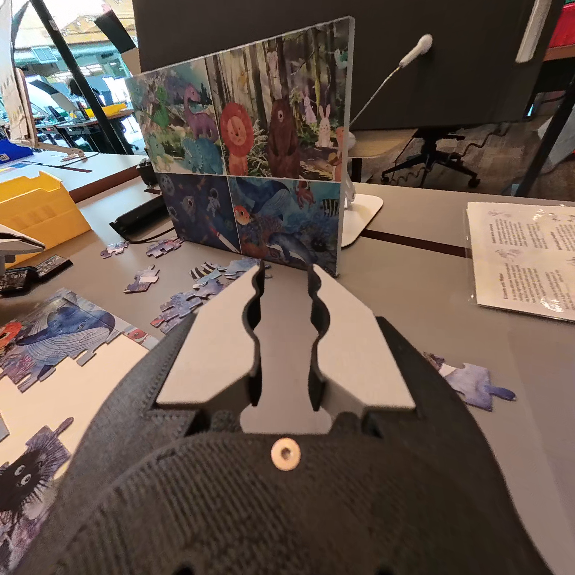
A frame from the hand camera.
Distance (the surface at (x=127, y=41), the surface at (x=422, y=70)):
116.2in.
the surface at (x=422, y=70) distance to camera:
7.7in.
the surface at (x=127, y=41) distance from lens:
78.4in.
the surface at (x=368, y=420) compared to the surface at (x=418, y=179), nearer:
The surface at (x=368, y=420).
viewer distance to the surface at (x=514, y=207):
13.3in.
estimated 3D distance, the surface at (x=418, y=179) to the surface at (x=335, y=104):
82.7in.
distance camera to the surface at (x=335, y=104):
7.9in.
